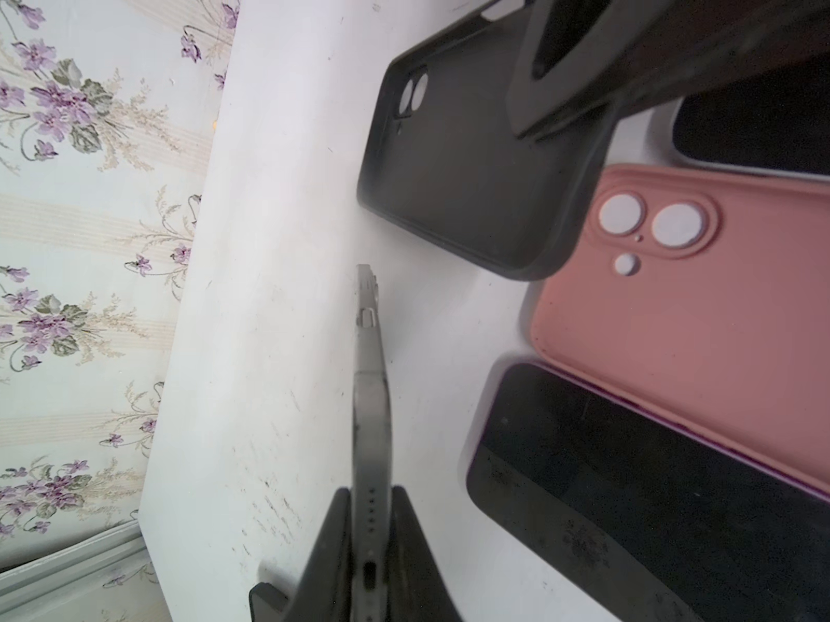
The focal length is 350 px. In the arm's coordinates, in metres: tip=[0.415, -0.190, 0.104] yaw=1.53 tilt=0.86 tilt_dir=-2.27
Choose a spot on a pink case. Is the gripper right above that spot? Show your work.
Pink case: pixel (733, 338)
Where the gripper would land: (504, 425)
Offset right in the image ≈ 0.074 m
Offset up in the image ≈ 0.040 m
Image right, in the arm's axes = (cos(yaw), sin(yaw)) = (cos(1.53), sin(1.53)) = (0.041, 0.999)
Image up, in the arm's axes = (-sin(yaw), cos(yaw)) = (-0.999, 0.041)
Move = offset right · image right + offset up · image up = 0.074 · (0.041, 0.999) + 0.040 · (-0.999, 0.041) = (-0.037, 0.076) m
Goal = tip + move = (0.415, -0.190) + (-0.037, 0.076) = (0.378, -0.114) m
Distance to move = √((-0.037)² + 0.076²) = 0.085 m
Lined up (within 0.02 m)? 0.085 ≥ 0.02, so no
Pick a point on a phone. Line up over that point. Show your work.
Phone: pixel (685, 536)
Where the gripper would land: (504, 425)
Offset right in the image ≈ 0.062 m
Offset up in the image ≈ -0.024 m
Image right, in the arm's axes = (cos(yaw), sin(yaw)) = (cos(1.53), sin(1.53)) = (0.041, 0.999)
Image up, in the arm's axes = (-sin(yaw), cos(yaw)) = (-0.999, 0.041)
Move = offset right · image right + offset up · image up = 0.062 · (0.041, 0.999) + (-0.024) · (-0.999, 0.041) = (0.027, 0.061) m
Goal = tip + move = (0.415, -0.190) + (0.027, 0.061) = (0.442, -0.129) m
Distance to move = √(0.027² + 0.061²) = 0.067 m
Lined up to begin with (within 0.02 m)? 0.067 ≥ 0.02, so no
